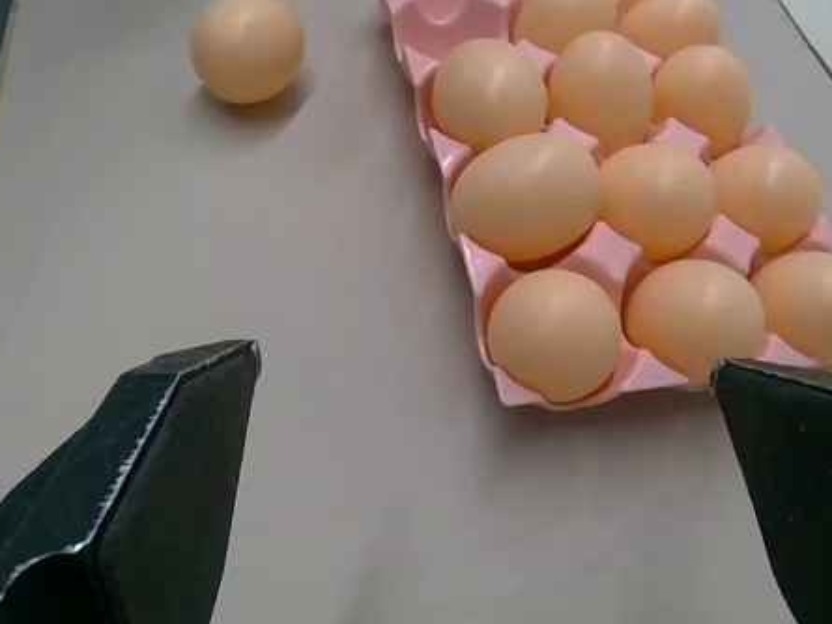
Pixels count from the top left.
The estimated width of the seated eggs is 41 millimeters.
As far as I can tell, the seated eggs are 264 millimeters from the camera.
